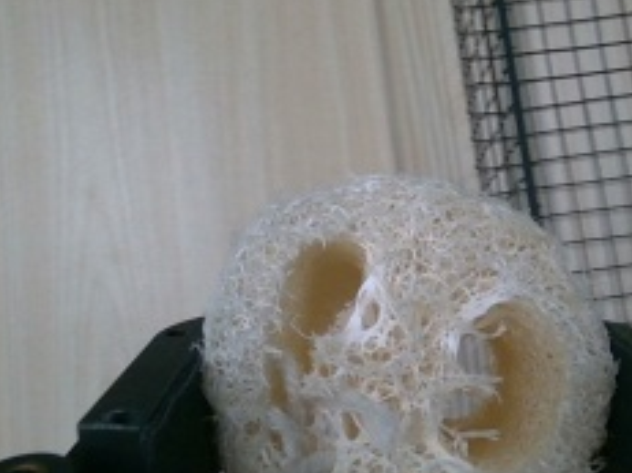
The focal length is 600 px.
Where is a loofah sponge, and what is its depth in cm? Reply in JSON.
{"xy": [409, 373], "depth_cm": 7.2}
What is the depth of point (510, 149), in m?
0.270
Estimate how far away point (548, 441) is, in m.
0.072
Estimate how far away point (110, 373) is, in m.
0.263
